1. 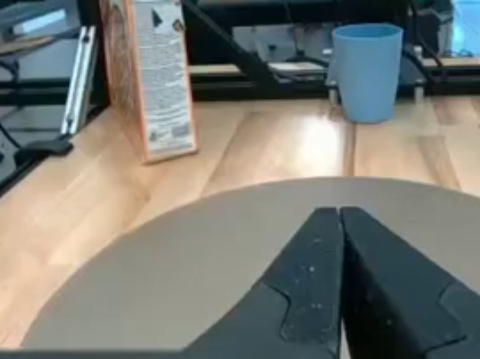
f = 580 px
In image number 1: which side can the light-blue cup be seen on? Right.
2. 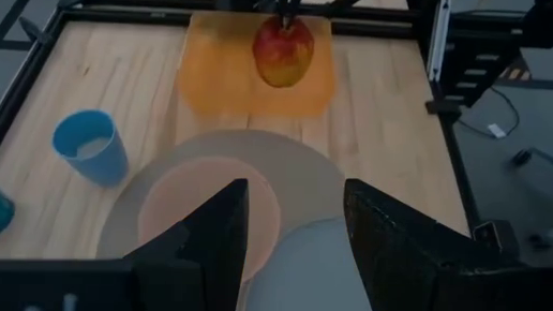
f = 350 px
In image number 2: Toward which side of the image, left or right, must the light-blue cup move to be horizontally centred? Right.
